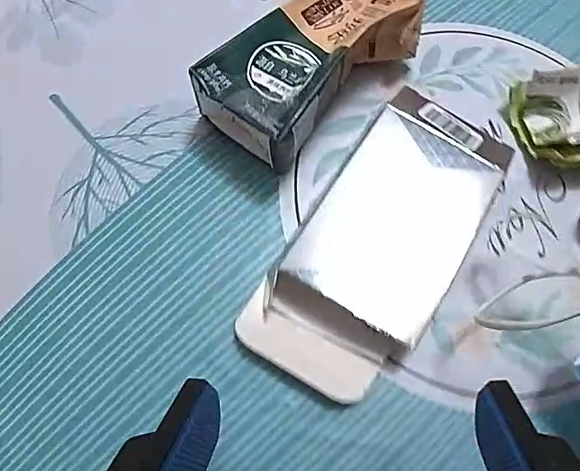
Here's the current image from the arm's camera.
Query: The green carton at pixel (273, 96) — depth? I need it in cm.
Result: around 20.8 cm
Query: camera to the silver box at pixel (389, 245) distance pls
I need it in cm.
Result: around 20.0 cm
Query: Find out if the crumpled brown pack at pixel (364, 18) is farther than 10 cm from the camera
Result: yes
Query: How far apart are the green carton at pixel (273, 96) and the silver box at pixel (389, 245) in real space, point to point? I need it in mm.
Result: around 77 mm
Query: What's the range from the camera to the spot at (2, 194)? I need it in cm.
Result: around 23.9 cm
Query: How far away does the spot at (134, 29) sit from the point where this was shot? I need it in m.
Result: around 0.272 m
